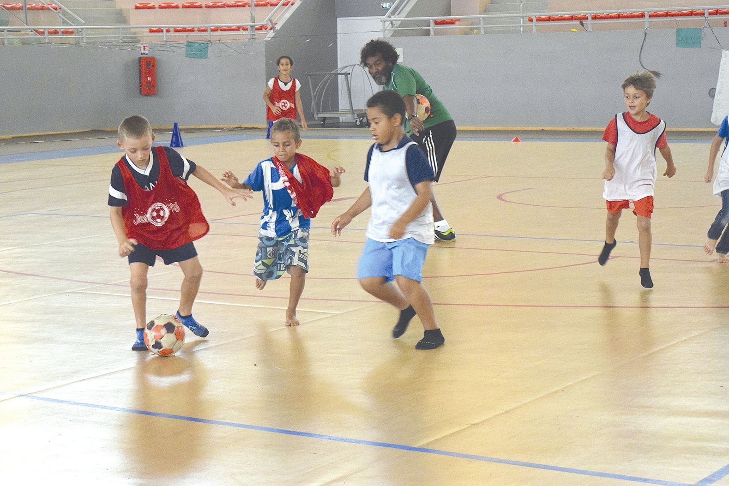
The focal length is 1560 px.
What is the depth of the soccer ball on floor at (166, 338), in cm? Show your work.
Edge pixels: (164, 314), (164, 356)
Physical span ≈ 23.4 cm
Span in pixels = 356 − 314 = 42 px
Distance = focal length × physical span / span in pixels = 1560 × 23.4 / 42 = 869.1 cm
